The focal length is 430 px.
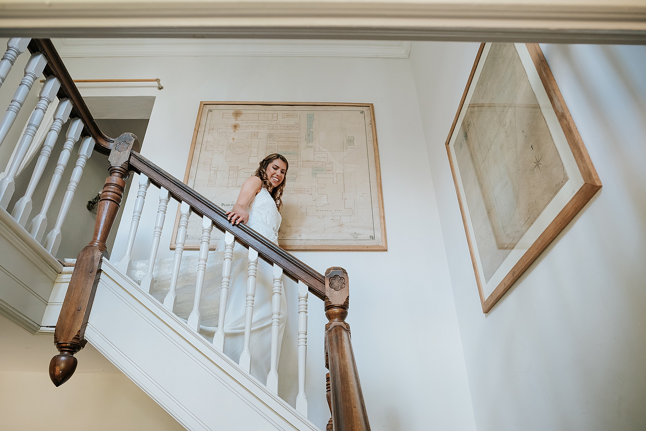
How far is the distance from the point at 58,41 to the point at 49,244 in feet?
10.9

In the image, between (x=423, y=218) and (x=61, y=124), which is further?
(x=423, y=218)

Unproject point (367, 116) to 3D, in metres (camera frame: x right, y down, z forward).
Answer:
(0.41, -0.90, 3.94)

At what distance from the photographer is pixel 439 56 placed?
11.3 feet

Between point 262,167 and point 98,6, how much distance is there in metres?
2.35

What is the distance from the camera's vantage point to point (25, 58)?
13.5 ft

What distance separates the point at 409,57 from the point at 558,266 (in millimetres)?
3185

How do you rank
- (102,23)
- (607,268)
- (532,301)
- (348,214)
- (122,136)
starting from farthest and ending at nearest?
(348,214), (122,136), (532,301), (607,268), (102,23)

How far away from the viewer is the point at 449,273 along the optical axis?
10.5ft

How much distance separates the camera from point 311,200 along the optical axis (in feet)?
11.5

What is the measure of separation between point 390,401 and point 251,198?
1.54 m

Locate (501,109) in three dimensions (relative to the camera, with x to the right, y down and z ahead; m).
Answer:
(0.92, -0.55, 2.24)

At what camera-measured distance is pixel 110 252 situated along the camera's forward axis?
384 cm

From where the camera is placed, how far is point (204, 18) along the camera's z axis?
2.27ft

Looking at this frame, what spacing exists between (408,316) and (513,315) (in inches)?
39.1

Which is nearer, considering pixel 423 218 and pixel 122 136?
pixel 122 136

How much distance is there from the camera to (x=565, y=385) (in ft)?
5.47

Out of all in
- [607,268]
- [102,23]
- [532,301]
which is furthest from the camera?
[532,301]

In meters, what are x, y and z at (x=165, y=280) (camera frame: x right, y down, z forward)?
(-0.88, 0.36, 2.42)

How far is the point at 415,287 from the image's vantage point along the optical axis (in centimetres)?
314

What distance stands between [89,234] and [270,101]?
8.74 feet

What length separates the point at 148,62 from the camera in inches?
171

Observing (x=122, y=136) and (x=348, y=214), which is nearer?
(x=122, y=136)
